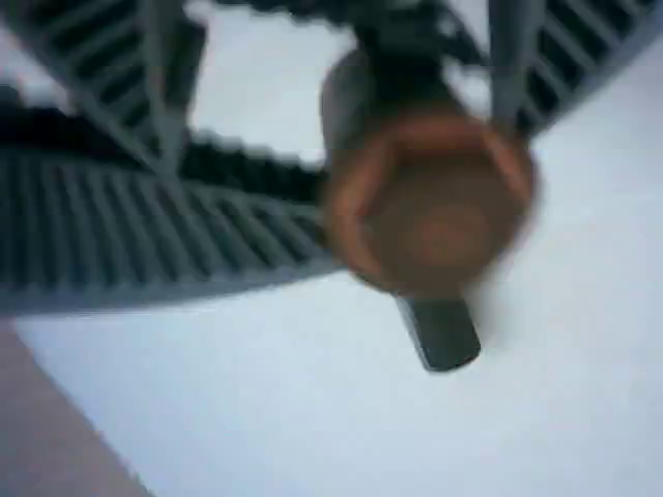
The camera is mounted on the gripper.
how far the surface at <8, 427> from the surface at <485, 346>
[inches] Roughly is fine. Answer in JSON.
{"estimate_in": 9}
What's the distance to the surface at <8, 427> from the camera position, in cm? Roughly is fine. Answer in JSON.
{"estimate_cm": 19}
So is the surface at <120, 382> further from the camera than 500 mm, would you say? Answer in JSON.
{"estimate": false}
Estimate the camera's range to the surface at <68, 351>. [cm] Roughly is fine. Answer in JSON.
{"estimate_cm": 21}
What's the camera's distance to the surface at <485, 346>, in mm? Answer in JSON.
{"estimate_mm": 270}
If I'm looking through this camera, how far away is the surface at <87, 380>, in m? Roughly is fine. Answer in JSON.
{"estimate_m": 0.20}
